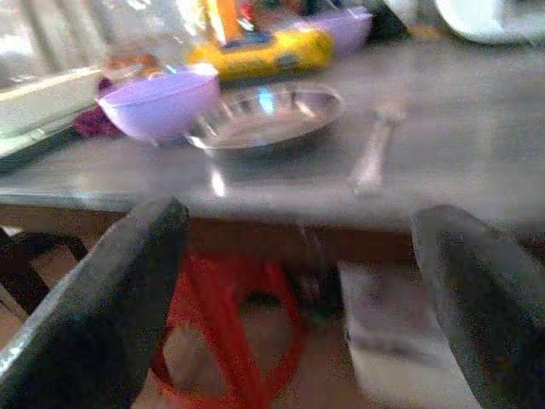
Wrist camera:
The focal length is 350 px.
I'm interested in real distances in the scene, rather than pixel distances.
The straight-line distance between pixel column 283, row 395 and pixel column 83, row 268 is 94.2 cm.
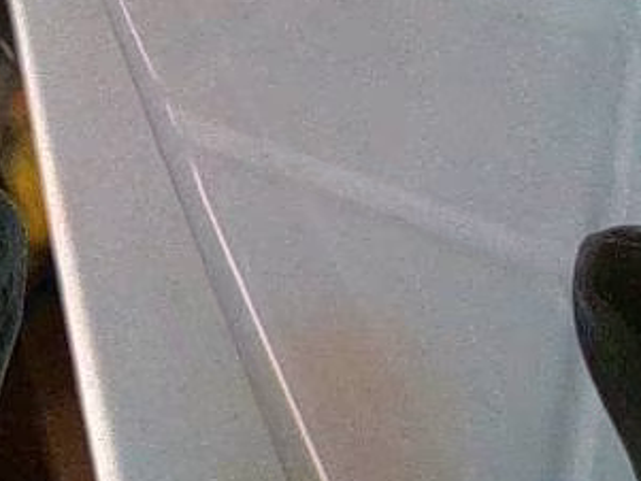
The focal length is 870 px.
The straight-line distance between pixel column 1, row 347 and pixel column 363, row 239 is 9.9 cm.
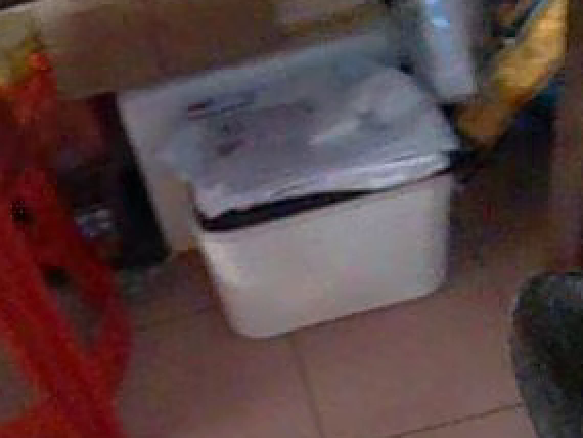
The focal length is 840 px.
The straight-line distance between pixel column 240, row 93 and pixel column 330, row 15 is 16.4 cm.
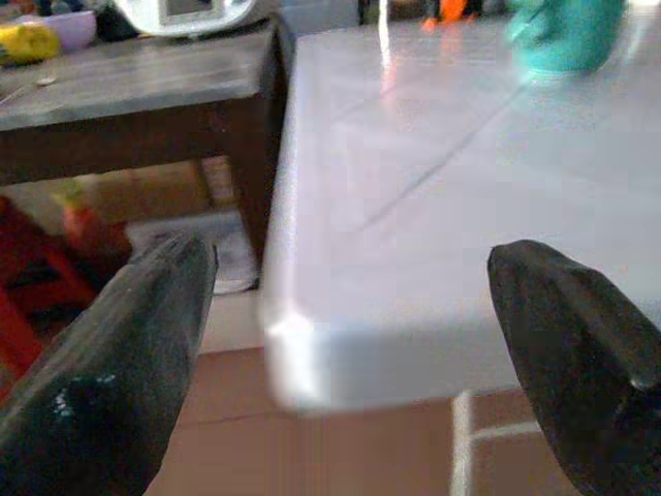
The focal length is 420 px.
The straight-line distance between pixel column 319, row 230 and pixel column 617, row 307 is 13.3 cm.
